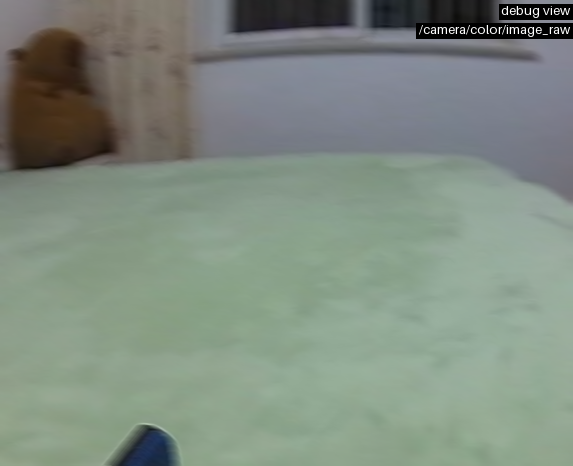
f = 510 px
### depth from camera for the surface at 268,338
Roughly 410 mm

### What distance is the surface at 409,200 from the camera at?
Roughly 881 mm

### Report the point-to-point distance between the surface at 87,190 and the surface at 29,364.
Roughly 1010 mm

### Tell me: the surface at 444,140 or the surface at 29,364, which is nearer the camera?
The surface at 29,364

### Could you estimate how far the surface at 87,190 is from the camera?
Roughly 1323 mm

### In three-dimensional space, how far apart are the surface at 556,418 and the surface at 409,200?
Roughly 640 mm

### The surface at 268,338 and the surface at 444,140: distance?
Roughly 2007 mm

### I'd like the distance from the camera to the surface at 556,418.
Roughly 266 mm

